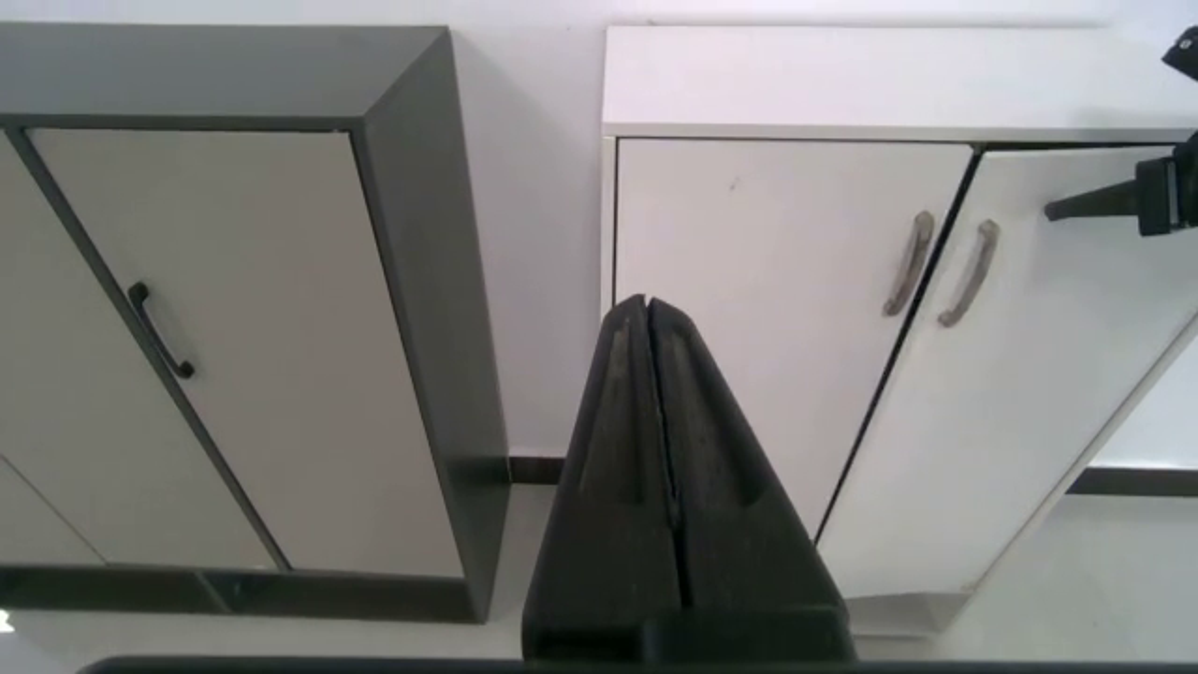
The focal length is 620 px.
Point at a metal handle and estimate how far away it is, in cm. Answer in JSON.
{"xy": [925, 223], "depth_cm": 41.5}
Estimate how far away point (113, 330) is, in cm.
51.5
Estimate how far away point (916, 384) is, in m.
0.521
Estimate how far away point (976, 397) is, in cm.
53.0
